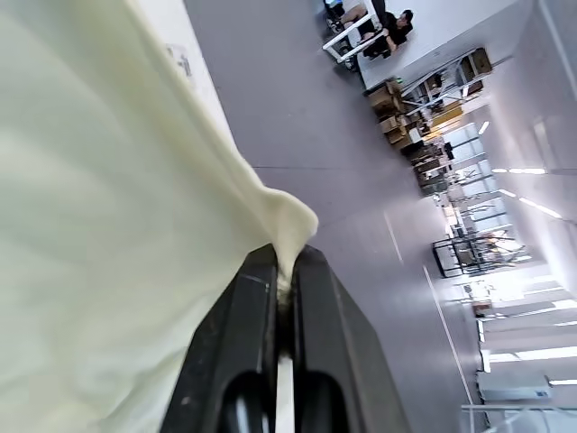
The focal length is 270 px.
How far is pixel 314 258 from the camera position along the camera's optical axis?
75 mm

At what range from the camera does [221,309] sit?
0.210 feet

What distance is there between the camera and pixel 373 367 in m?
0.06

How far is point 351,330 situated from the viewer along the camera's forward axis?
6.1cm

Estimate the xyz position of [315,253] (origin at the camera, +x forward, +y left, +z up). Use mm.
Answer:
(77, -8, -6)

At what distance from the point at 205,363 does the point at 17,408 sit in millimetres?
182

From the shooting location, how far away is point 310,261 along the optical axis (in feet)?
0.24

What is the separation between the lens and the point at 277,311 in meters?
0.07

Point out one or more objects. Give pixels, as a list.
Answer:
- cloth (108, 207)

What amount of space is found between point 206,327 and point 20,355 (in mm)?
175

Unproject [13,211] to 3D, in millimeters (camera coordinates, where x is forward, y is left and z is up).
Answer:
(148, 151, 11)

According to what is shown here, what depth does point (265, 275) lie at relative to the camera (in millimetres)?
69

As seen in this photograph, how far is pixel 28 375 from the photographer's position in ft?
0.51

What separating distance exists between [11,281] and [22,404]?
7.1 cm
